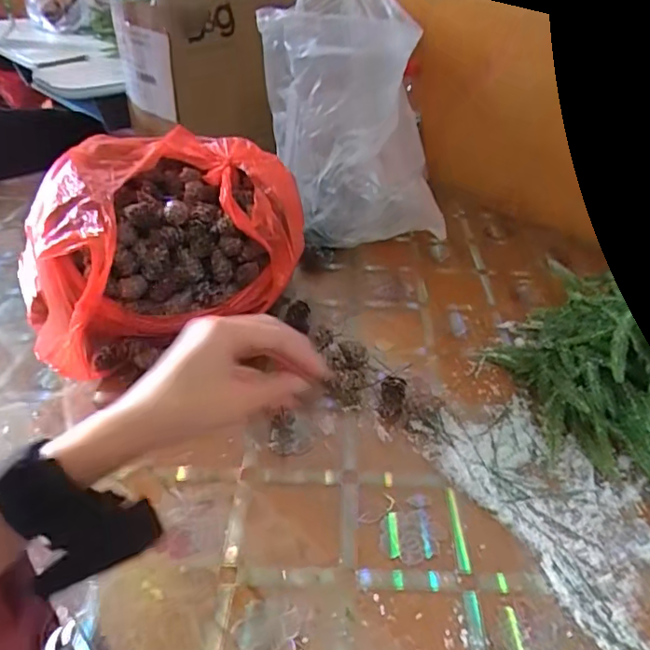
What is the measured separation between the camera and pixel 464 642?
1.127 ft

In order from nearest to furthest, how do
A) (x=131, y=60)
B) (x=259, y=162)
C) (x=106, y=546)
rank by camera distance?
(x=106, y=546) → (x=259, y=162) → (x=131, y=60)

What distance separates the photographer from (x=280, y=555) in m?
0.382

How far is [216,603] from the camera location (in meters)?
0.354

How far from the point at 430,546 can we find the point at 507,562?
0.179 feet

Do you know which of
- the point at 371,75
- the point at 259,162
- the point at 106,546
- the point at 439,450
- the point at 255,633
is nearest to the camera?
the point at 106,546

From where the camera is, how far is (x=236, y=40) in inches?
33.65

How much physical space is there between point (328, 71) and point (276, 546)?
0.527m

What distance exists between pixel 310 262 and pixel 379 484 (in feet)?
1.065

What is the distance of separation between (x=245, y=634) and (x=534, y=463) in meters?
0.265

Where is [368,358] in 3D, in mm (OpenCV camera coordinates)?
(43, 33, 533)

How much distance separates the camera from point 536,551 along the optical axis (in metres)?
0.395

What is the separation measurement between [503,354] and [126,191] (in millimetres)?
422

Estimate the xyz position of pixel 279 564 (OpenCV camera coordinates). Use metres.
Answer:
(-0.032, 0.167, 0.377)

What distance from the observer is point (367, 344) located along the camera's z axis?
566 millimetres

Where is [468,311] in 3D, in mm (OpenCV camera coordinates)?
(166, -15, 624)

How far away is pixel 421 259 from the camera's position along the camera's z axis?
0.712 metres

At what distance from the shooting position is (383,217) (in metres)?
0.683

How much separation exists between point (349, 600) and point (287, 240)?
306 mm

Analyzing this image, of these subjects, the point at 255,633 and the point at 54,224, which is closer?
the point at 255,633

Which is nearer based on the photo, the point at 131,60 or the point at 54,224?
the point at 54,224

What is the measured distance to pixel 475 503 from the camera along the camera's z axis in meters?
0.424
